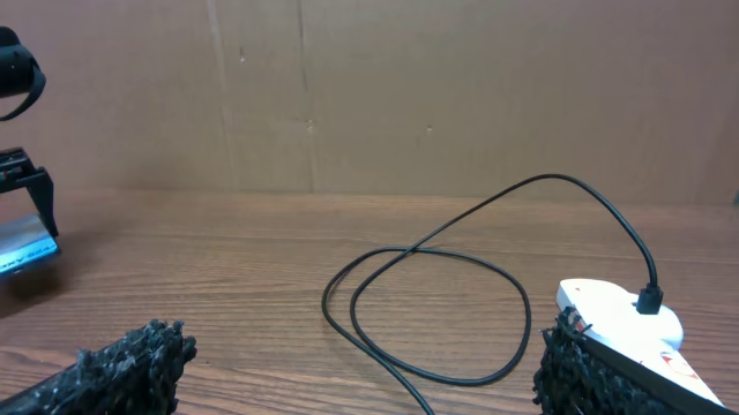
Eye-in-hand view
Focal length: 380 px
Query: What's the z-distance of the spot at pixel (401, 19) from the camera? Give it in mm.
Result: 533 millimetres
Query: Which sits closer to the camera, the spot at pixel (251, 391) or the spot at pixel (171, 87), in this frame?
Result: the spot at pixel (251, 391)
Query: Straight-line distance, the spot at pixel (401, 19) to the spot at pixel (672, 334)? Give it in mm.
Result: 479 millimetres
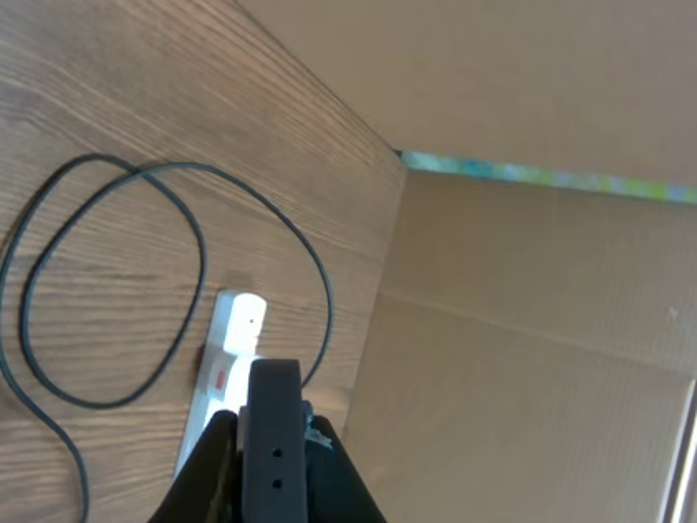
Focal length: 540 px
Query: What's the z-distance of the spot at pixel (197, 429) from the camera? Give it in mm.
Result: 521 millimetres
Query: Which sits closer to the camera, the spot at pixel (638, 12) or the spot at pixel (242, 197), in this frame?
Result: the spot at pixel (638, 12)
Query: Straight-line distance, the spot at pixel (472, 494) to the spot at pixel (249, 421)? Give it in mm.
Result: 806 millimetres
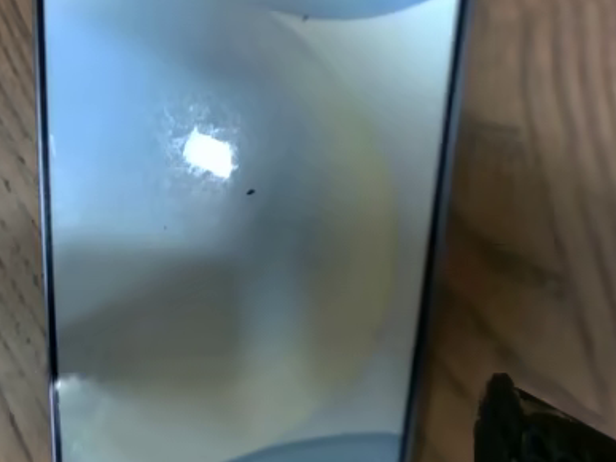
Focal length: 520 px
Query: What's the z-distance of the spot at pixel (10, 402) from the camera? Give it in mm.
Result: 114 millimetres
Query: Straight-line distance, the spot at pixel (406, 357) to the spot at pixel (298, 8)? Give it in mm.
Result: 69 millimetres
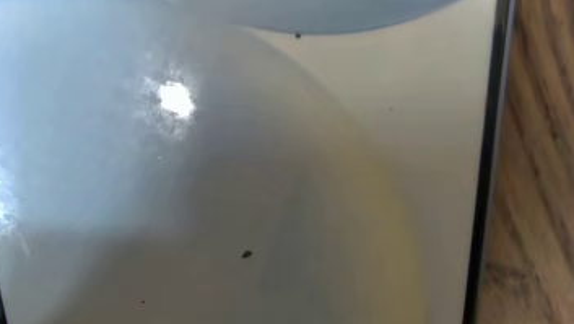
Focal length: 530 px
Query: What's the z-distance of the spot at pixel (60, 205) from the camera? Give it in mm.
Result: 71 millimetres
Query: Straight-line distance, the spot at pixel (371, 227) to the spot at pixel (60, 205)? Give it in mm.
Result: 43 millimetres
